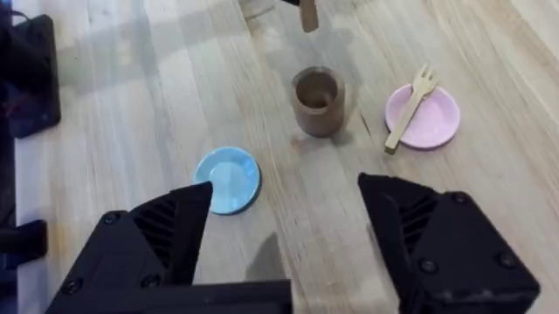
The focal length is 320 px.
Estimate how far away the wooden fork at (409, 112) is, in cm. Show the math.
Actual size ≈ 11.2 cm
Edges: (389, 154), (431, 68)
Apparent size = sqrt((431 - 389)^2 + (154 - 68)^2) = 96 px
Depth = focal length * actual size / apparent size = 320 * 11.2 / 96 = 37.3 cm
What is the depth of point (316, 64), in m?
0.410
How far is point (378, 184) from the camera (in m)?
0.156
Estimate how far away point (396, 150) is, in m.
0.357
